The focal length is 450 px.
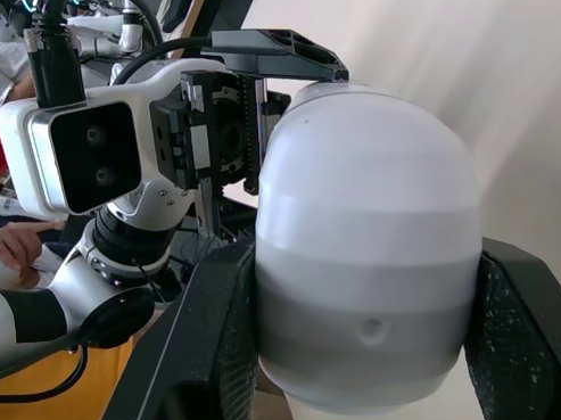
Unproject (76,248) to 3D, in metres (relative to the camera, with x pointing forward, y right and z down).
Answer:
(0.376, -0.167, 0.032)

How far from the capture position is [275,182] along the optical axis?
0.259ft

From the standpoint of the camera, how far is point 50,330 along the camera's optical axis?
1.168ft

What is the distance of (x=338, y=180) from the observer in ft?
0.244

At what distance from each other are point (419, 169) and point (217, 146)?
0.132m

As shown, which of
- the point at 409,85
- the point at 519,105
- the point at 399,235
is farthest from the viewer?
the point at 409,85

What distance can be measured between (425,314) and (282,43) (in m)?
0.105

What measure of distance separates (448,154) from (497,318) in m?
0.030

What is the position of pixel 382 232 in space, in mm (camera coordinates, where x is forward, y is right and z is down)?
(73, 17, 4)

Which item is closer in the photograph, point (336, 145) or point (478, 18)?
point (336, 145)

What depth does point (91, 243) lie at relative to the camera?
358 mm

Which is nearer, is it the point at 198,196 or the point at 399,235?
the point at 399,235

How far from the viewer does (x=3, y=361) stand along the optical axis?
33.7 cm

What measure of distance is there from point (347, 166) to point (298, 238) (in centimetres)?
1.5

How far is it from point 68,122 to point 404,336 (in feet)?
0.505

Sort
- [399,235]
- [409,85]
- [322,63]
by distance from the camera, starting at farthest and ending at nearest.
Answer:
[409,85], [322,63], [399,235]

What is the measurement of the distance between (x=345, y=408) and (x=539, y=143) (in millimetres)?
160

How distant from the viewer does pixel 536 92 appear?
0.637 feet

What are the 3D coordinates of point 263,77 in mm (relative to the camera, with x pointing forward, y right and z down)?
(179, -7, -53)

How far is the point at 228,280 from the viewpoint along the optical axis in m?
0.072

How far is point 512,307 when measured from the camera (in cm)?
6.5

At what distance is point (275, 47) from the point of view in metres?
0.146

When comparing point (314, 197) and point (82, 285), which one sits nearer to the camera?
point (314, 197)
